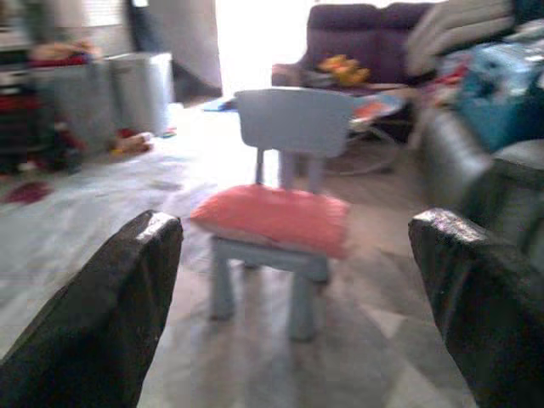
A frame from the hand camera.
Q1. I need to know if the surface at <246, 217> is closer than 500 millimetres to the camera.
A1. no

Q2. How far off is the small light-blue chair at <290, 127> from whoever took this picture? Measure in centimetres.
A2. 102.2 centimetres.

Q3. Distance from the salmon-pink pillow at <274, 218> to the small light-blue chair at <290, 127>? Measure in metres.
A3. roughly 0.283 metres

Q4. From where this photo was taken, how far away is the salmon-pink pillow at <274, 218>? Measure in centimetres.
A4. It's roughly 92.0 centimetres from the lens.

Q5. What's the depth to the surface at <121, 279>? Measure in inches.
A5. That's 2.6 inches.

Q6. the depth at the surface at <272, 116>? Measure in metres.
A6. I'd say 1.025 metres.

